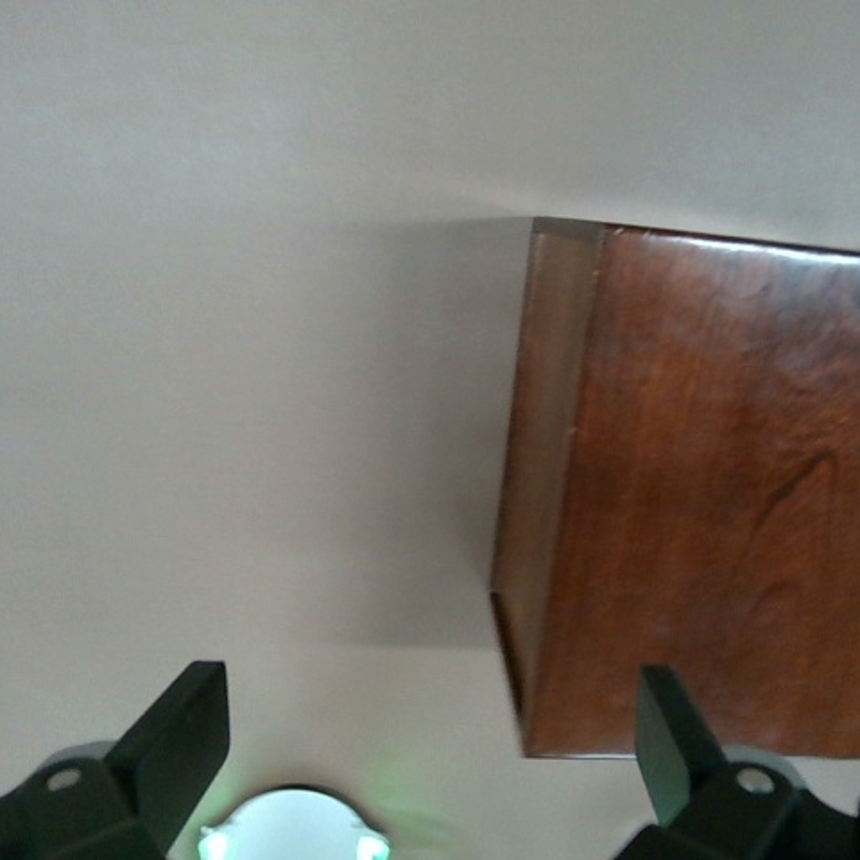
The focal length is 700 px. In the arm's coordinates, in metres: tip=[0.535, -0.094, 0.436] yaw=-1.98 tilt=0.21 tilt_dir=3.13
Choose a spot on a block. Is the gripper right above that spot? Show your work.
Block: pixel (749, 420)
Spot straight below the gripper: (417, 365)
Gap right in the picture ≈ 0.191 m
Gap up in the picture ≈ 0.000 m
Picture right, in the arm's axes = (cos(yaw), sin(yaw)) = (cos(-1.98), sin(-1.98)) = (-0.398, -0.917)
Picture up, in the arm's axes = (-sin(yaw), cos(yaw)) = (0.917, -0.398)
Move = gap right × picture right + gap up × picture up = 0.191 × (-0.398, -0.917) + 0.000 × (0.917, -0.398) = (-0.076, -0.175) m
Goal = tip + move = (0.535, -0.094) + (-0.076, -0.175) = (0.459, -0.269) m
Distance to move = √((-0.076)² + (-0.175)²) = 0.191 m
Lined up (within 0.02 m)? 0.191 ≥ 0.02, so no
